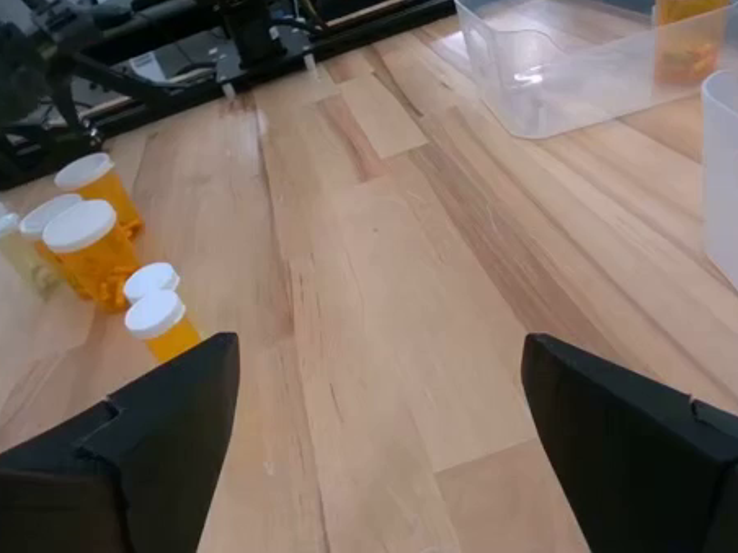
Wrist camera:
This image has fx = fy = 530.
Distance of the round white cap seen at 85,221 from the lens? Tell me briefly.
Approximately 33cm.
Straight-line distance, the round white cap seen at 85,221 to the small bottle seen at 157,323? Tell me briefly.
Roughly 13cm in a straight line.
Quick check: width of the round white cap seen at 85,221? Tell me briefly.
Just about 4cm.
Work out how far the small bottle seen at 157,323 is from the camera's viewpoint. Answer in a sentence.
The depth is 24cm.
